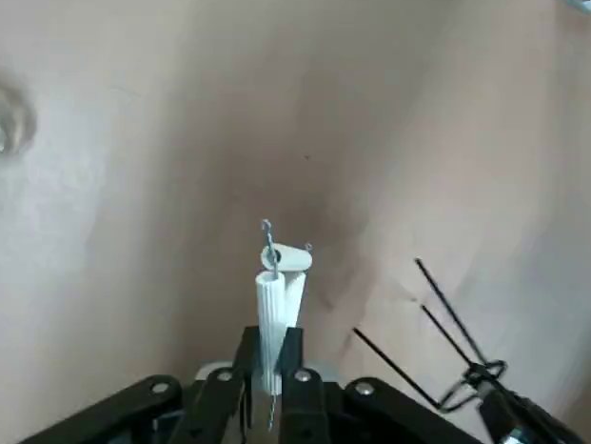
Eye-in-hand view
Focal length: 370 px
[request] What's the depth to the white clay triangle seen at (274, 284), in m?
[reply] 0.143 meters, roughly.
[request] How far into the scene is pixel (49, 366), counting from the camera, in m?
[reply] Its depth is about 0.388 meters.
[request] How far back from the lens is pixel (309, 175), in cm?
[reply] 40.4 centimeters or so.
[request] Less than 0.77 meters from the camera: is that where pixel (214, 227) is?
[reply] Yes
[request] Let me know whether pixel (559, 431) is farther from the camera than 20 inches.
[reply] No
